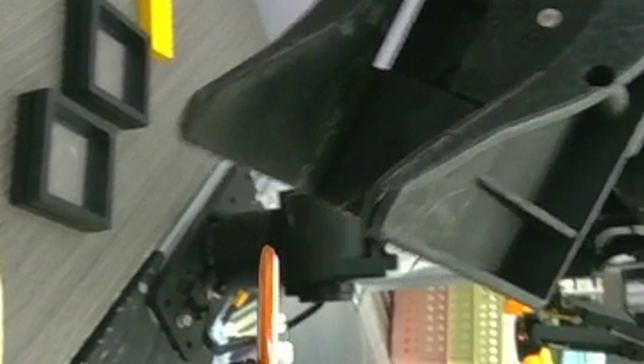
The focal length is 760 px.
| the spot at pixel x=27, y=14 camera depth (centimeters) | 46.4 |
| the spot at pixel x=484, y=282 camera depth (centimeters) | 21.4 |
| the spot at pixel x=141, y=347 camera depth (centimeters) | 51.9 |
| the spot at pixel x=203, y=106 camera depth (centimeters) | 20.3 |
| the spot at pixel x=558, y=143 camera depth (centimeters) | 22.7 |
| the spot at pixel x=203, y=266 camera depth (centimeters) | 60.0 |
